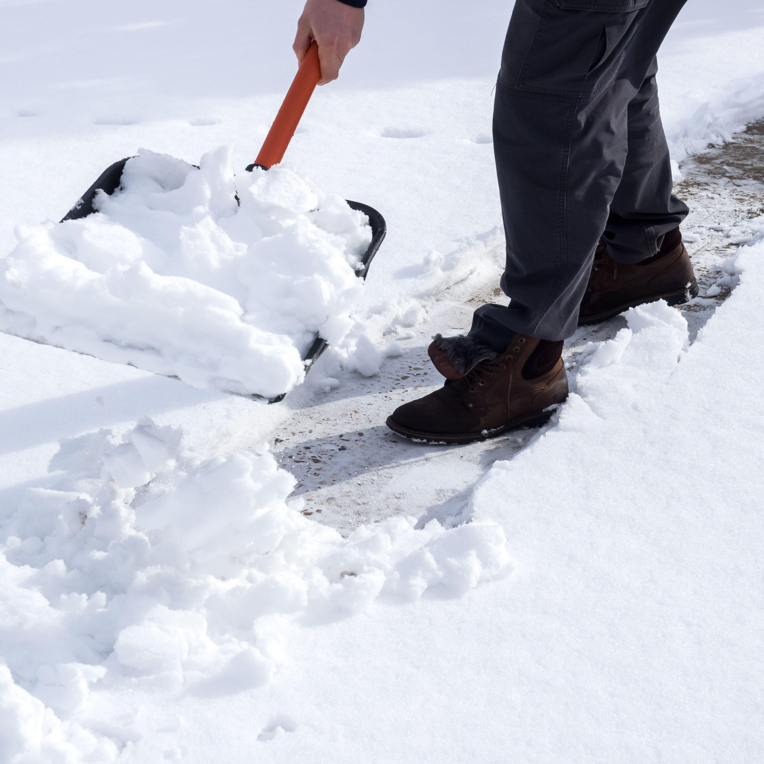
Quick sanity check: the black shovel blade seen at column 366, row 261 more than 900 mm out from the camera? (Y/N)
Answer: Y
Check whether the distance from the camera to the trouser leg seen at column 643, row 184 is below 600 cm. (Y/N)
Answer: Y
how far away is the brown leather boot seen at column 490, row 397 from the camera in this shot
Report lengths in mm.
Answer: Estimated at 2090 mm.
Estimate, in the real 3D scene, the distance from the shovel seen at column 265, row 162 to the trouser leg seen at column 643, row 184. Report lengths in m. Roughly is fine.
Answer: Straight line: 0.78 m.
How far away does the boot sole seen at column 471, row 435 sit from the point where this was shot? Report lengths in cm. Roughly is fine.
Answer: 211 cm.
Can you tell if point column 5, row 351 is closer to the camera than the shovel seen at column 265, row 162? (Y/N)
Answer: N
